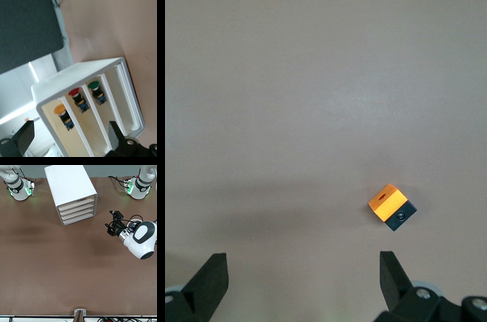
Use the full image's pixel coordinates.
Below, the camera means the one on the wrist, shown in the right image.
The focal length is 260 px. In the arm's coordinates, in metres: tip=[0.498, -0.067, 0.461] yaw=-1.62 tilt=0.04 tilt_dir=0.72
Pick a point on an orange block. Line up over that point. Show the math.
Orange block: at (391, 207)
Spot straight below the gripper: (320, 170)
Error right in the image ~ 0.154 m
Error up in the image ~ -0.074 m
Image right, in the arm's axes = (cos(yaw), sin(yaw)) = (cos(-1.62), sin(-1.62)) = (-0.049, -0.999)
Image up, in the arm's axes = (-sin(yaw), cos(yaw)) = (0.999, -0.049)
Move = error right * image right + error up * image up = 0.154 * (-0.049, -0.999) + (-0.074) * (0.999, -0.049) = (-0.081, -0.150) m
Goal = tip + move = (0.498, -0.067) + (-0.081, -0.150) = (0.417, -0.217) m
Length of the move = sqrt((-0.081)**2 + (-0.150)**2) = 0.170 m
Already lined up (within 0.02 m)? 0.170 >= 0.02, so no
